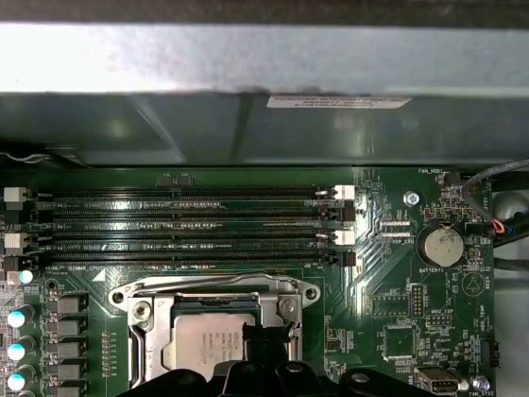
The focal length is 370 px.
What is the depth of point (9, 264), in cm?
16.1
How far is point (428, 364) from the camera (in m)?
0.188
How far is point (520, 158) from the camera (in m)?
0.175
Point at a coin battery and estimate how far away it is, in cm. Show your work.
Location: (440, 245)
Opposite edges: (416, 245), (464, 245)
Apparent size = 464 - 416 = 48 px
Actual size ≈ 2.3 cm
Distance = focal length · actual size / apparent size = 370 · 2.3 / 48 = 17.7 cm
